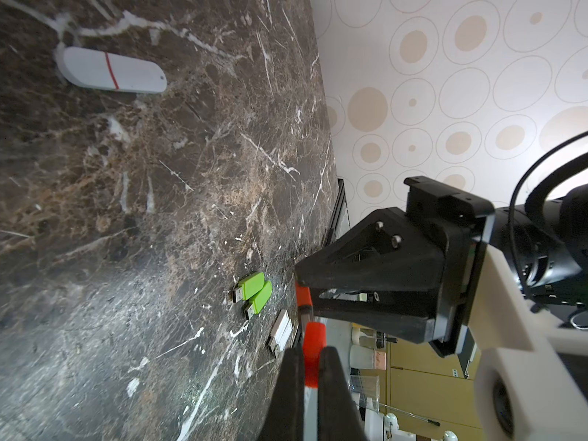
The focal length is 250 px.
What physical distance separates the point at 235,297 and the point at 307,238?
0.771 ft

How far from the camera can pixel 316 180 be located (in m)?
0.519

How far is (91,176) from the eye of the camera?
143 millimetres

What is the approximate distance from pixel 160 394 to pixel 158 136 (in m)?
0.170

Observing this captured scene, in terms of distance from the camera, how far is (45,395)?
4.86 inches

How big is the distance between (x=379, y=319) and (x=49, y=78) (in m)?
0.208

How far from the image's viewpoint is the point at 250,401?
27.9cm

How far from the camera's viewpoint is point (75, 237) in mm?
136

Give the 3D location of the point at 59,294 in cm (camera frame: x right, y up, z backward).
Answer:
(-11.5, -3.4, -12.9)

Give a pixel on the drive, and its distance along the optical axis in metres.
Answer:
(281, 332), 0.338 metres

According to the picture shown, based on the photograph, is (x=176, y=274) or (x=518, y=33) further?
(x=518, y=33)

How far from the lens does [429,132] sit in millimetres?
626

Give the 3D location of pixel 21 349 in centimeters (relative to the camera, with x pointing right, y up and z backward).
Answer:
(-12.0, -5.3, -11.7)

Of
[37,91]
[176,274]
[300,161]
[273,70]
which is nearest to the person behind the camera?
[37,91]

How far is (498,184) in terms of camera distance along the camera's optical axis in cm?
64.0

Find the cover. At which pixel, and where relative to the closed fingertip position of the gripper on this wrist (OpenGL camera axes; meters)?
(313, 337), offset (0.001, 0.008, -0.001)

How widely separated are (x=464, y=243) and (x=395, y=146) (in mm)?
615

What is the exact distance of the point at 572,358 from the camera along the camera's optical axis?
0.257ft
